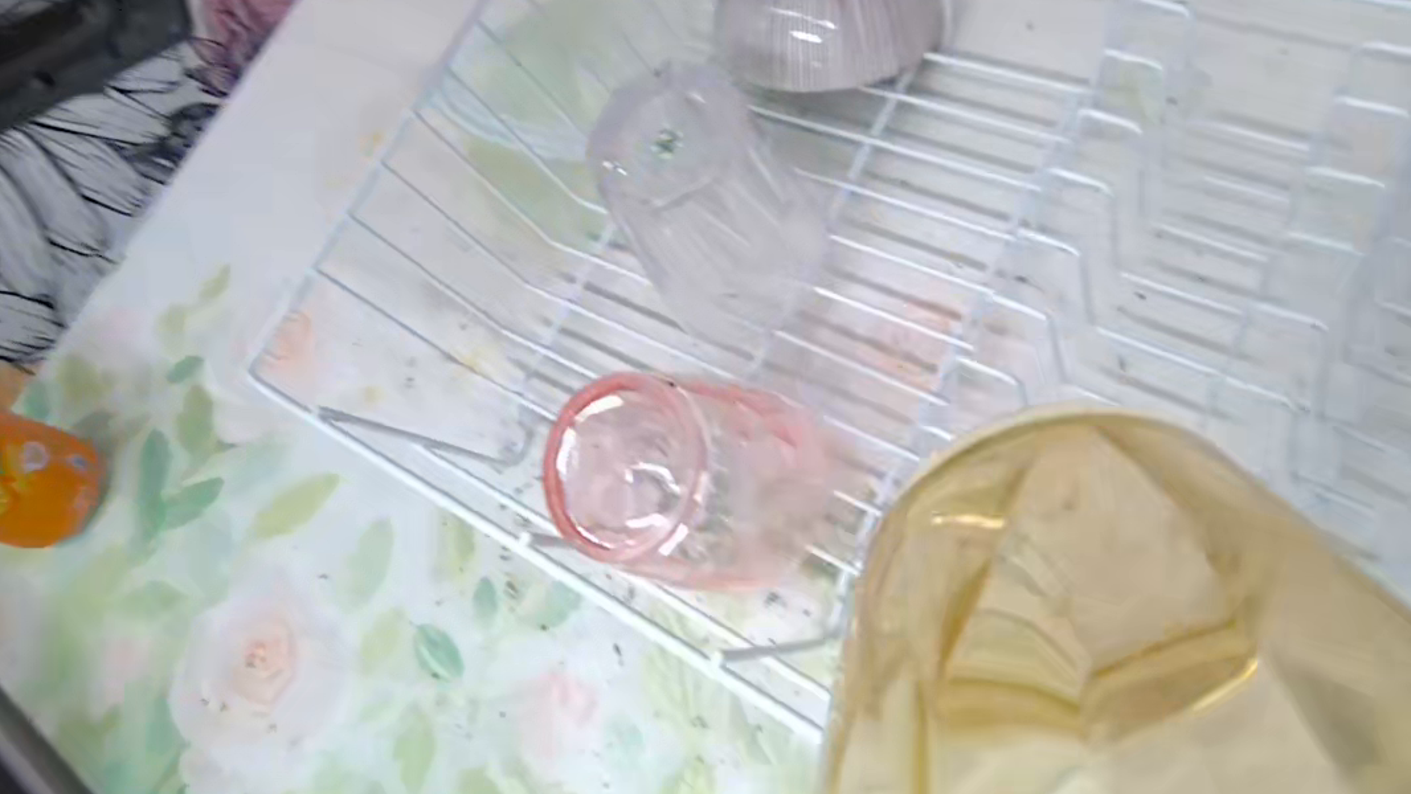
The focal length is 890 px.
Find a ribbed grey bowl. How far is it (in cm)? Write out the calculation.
Pixel: (810, 33)
Endpoints: (715, 32), (939, 7)
Apparent size = sqrt((939 - 715)**2 + (32 - 7)**2) = 225 px
True size ~ 10.8 cm
Depth = focal length * true size / apparent size = 890 * 10.8 / 225 = 42.7 cm
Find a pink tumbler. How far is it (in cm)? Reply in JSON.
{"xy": [686, 475], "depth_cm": 29.3}
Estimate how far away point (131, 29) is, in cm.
18.0
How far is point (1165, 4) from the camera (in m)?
0.427
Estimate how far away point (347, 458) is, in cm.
48.3
